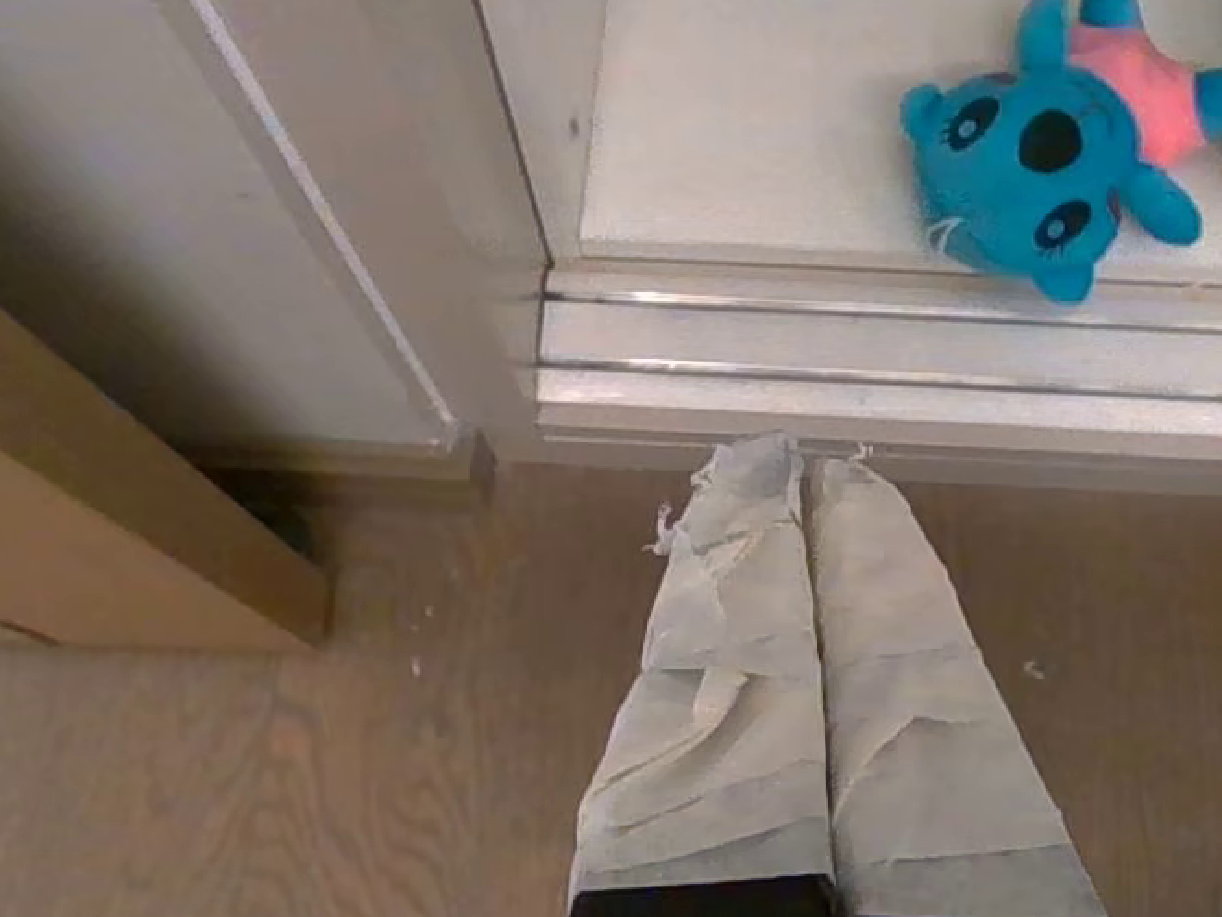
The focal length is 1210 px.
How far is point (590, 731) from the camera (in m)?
0.706
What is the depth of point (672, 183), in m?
0.728
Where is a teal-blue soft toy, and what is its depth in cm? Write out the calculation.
Location: (1050, 139)
Endpoints: (942, 250), (1184, 65)
Span in the image = √((1184 − 942)² + (250 − 65)²) = 305 px
Physical span ≈ 16.8 cm
Depth = focal length × physical span / span in the image = 1210 × 16.8 / 305 = 66.6 cm
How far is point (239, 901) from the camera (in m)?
0.683
